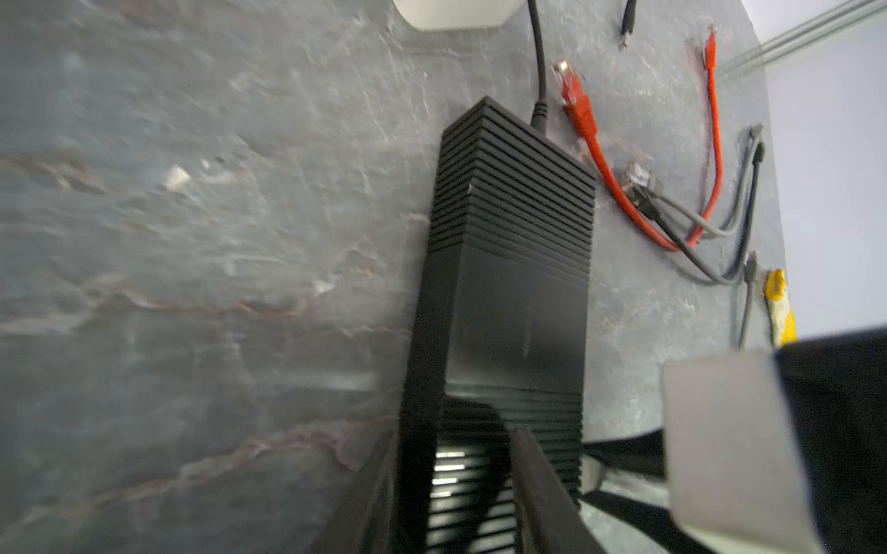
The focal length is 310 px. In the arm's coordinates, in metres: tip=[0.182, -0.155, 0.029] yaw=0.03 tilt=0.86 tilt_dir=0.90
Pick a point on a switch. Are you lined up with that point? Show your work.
Switch: at (513, 268)
Spot straight below the gripper: (446, 453)
Gap right in the image: about 0.023 m
Gap up in the image: about 0.053 m
Image right, in the arm's axes = (cos(yaw), sin(yaw)) = (cos(0.03), sin(0.03)) = (1.000, 0.030)
Image up, in the arm's axes = (-sin(yaw), cos(yaw)) = (-0.030, 1.000)
Move = gap right * image right + gap up * image up = 0.023 * (1.000, 0.030) + 0.053 * (-0.030, 1.000) = (0.021, 0.054) m
New position = tip + move = (0.182, -0.155) + (0.021, 0.054) = (0.203, -0.101) m
Distance to move = sqrt(0.021^2 + 0.054^2) = 0.058 m
Lined up (within 0.02 m)? 0.058 >= 0.02, so no
